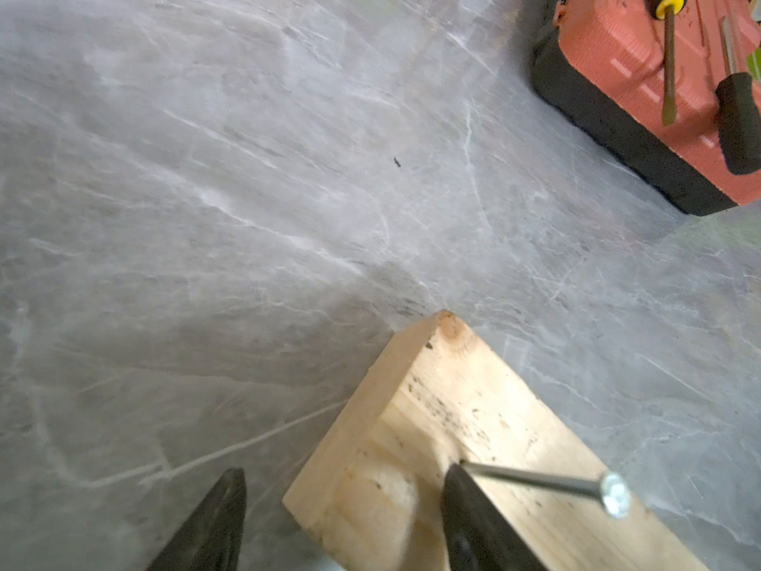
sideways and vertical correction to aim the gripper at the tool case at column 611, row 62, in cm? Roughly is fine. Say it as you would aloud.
Right: eighteen centimetres and up: twelve centimetres.
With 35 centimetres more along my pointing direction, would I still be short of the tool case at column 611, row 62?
No.
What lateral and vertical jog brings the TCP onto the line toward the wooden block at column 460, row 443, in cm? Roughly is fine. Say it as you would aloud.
Right: four centimetres and up: zero centimetres.
